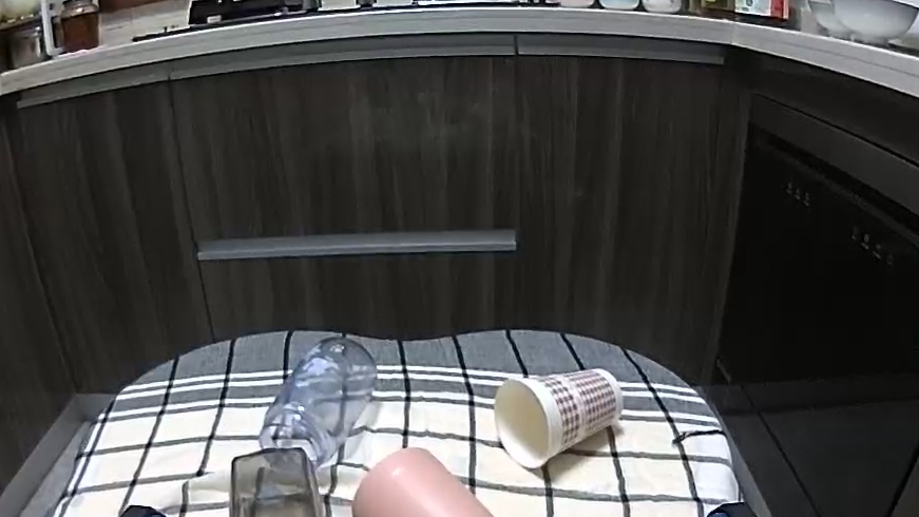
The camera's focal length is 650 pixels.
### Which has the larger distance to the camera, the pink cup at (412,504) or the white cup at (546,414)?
The white cup, I'd say.

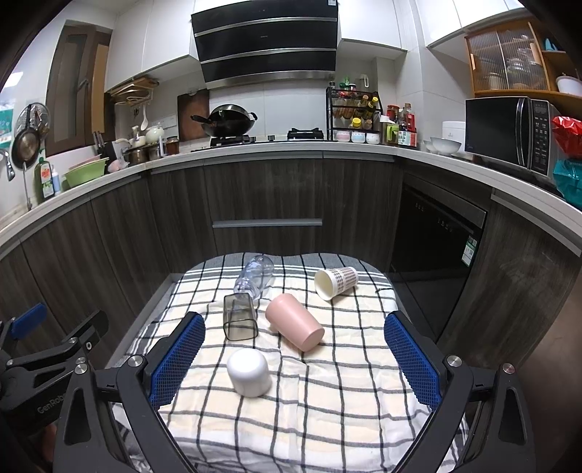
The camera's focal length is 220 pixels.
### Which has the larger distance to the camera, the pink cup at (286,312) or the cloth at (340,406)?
The pink cup, I'd say.

